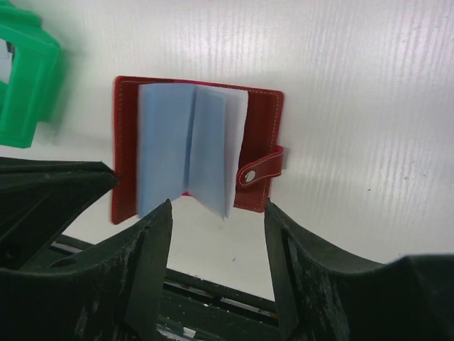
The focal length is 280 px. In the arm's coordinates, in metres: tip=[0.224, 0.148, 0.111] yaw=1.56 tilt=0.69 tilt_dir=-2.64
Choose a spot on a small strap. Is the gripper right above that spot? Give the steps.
Small strap: at (267, 167)
Spot straight below the gripper: (251, 177)
Error right in the picture: about 0.007 m
Error up in the picture: about 0.003 m
Picture right, in the arm's axes = (cos(yaw), sin(yaw)) = (cos(1.56), sin(1.56)) = (0.011, 1.000)
Picture up, in the arm's axes = (-sin(yaw), cos(yaw)) = (-1.000, 0.011)
Move = error right * picture right + error up * picture up = 0.007 * (0.011, 1.000) + 0.003 * (-1.000, 0.011) = (-0.003, 0.007) m
New position = tip + move = (0.224, 0.148) + (-0.003, 0.007) = (0.221, 0.155) m
Length of the move = sqrt((-0.003)^2 + 0.007^2) = 0.008 m
Lined up (within 0.02 m)? 0.008 < 0.02, so yes
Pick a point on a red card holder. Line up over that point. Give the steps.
Red card holder: at (259, 129)
Spot straight below the gripper: (251, 177)
Error right in the picture: about -0.003 m
Error up in the picture: about 0.030 m
Picture right, in the arm's axes = (cos(yaw), sin(yaw)) = (cos(1.56), sin(1.56)) = (0.011, 1.000)
Picture up, in the arm's axes = (-sin(yaw), cos(yaw)) = (-1.000, 0.011)
Move = error right * picture right + error up * picture up = -0.003 * (0.011, 1.000) + 0.030 * (-1.000, 0.011) = (-0.030, -0.003) m
New position = tip + move = (0.224, 0.148) + (-0.030, -0.003) = (0.194, 0.145) m
Length of the move = sqrt((-0.030)^2 + (-0.003)^2) = 0.030 m
Lined up to begin with (within 0.02 m)? 0.030 >= 0.02, so no
